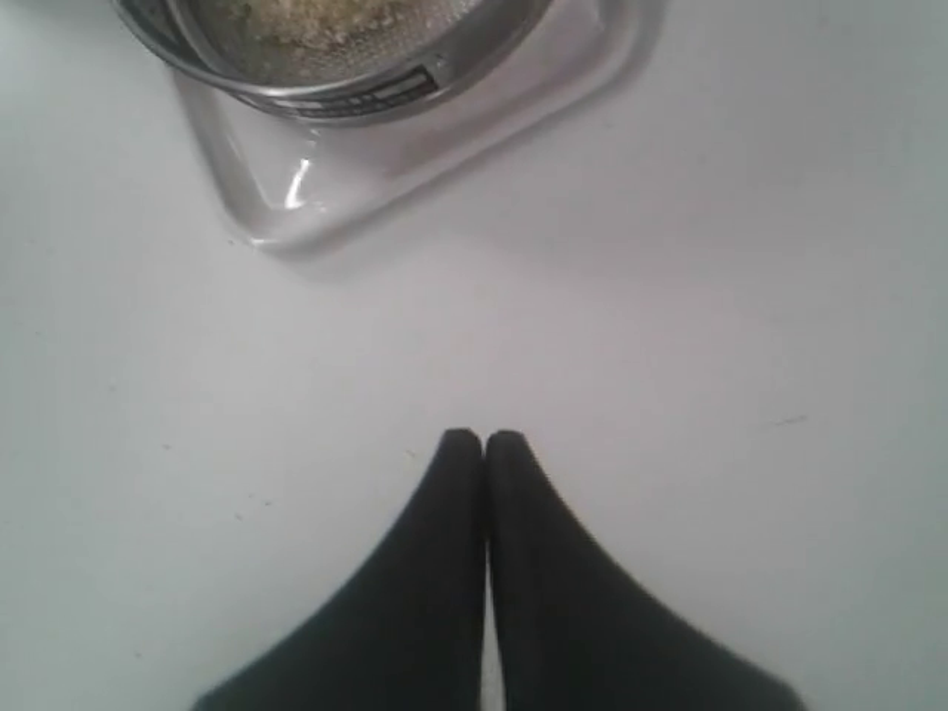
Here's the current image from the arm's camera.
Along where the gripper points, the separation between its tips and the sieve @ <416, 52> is 18.2 cm.
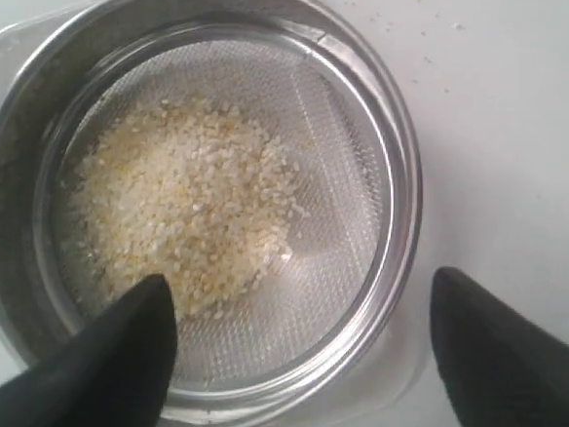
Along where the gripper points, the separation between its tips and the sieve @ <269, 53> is 18.8 cm.
